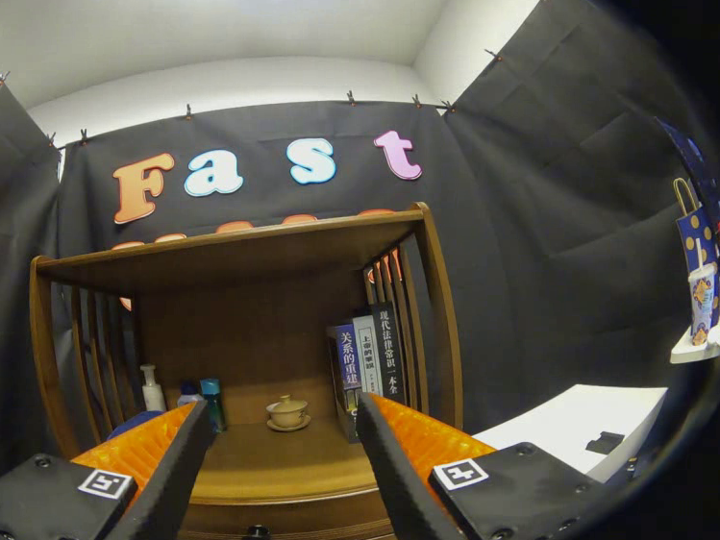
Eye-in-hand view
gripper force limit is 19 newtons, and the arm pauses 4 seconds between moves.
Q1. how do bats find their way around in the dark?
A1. many bats use echolocation, making calls and listening for the echoes.

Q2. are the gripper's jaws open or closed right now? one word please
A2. open

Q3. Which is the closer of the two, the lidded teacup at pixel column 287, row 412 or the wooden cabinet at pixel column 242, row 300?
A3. the lidded teacup

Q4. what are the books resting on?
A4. they're standing on a wooden shelf.

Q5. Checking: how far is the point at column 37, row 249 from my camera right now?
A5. approx. 30.1 inches

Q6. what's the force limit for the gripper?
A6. 19 newtons

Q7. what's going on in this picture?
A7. a gripper with orange fingers is reaching toward a wooden shelf unit holding books, bottles and a small lidded cup, with black fabric hung behind it.

